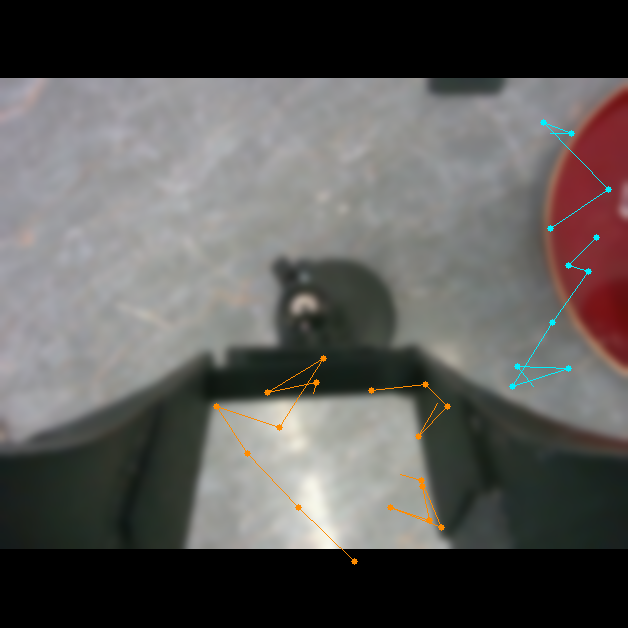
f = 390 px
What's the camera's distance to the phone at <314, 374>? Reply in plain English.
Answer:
The camera is separated from the phone at <314, 374> by 12.5 cm.
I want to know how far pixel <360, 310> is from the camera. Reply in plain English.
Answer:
The distance between the lens and pixel <360, 310> is 34.7 cm.
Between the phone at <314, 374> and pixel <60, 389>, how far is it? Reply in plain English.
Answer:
distance from pixel <60, 389> to the phone at <314, 374> is roughly 39.4 cm
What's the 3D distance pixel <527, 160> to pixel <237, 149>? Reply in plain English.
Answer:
From pixel <527, 160> to pixel <237, 149> it is 28.3 cm.
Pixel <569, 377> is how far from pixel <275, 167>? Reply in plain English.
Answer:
The distance of pixel <275, 167> from pixel <569, 377> is about 33.9 cm.
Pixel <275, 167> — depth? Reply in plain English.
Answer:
From the viewpoint of this photo, pixel <275, 167> is 38.8 cm away.
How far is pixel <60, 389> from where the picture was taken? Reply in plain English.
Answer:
The range from the camera to pixel <60, 389> is 40.4 cm.
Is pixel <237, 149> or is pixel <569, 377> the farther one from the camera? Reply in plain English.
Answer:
Between pixel <237, 149> and pixel <569, 377>, the one lying at greater depth is pixel <237, 149>.
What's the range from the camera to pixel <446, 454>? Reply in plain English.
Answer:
Relative to the camera, pixel <446, 454> sits at a depth of 10.9 cm.
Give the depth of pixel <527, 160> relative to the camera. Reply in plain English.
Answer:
The picture puts pixel <527, 160> at a depth of 35.4 cm.
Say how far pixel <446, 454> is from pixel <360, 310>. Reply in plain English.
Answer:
The real-world distance between pixel <446, 454> and pixel <360, 310> is approximately 24.3 cm.
